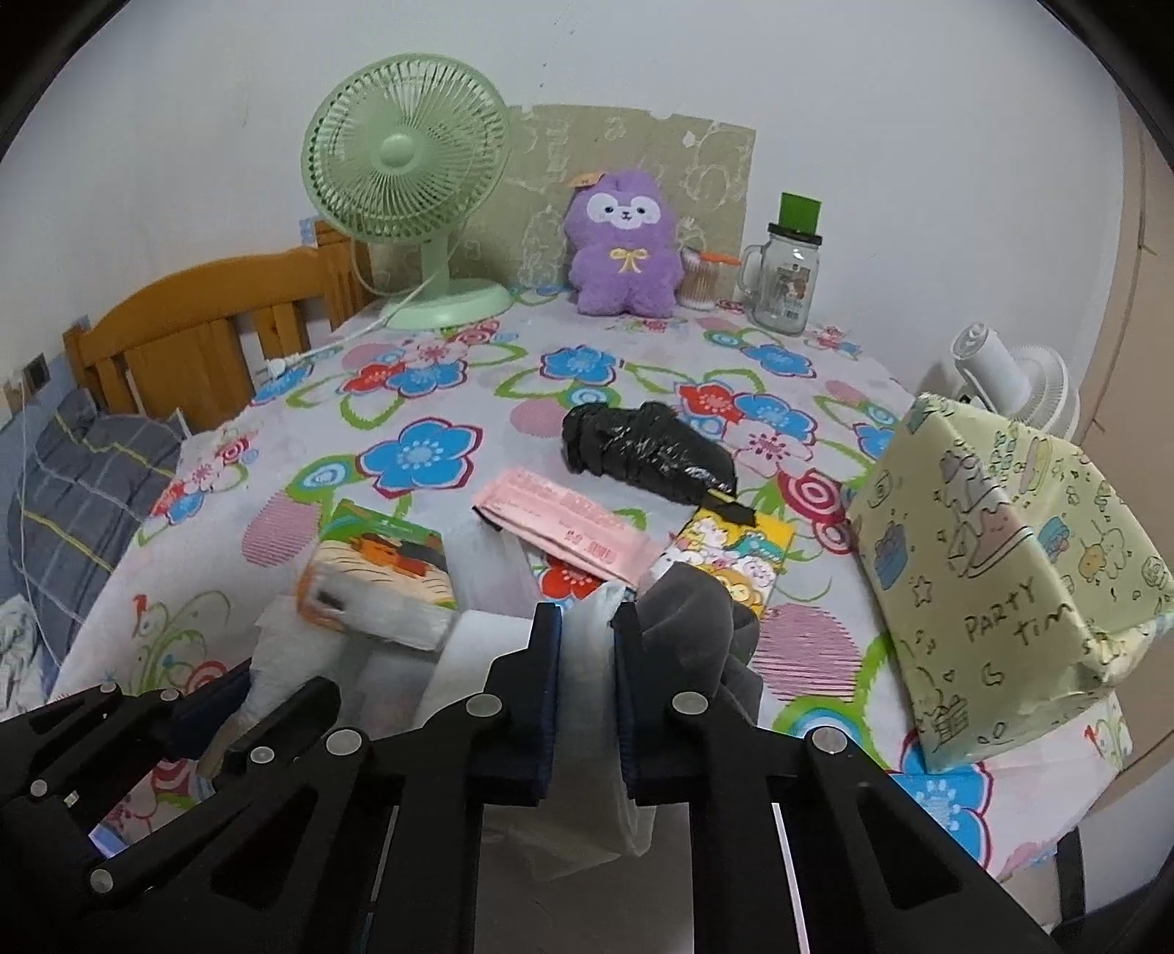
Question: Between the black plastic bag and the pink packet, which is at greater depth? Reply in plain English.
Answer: the black plastic bag

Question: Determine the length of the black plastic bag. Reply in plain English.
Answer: Approximately 10.6 cm.

